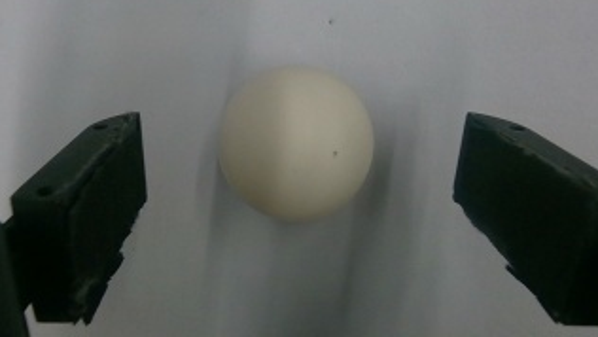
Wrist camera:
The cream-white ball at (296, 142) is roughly 1.5 inches across.
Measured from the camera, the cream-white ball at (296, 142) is 3.7 inches away.
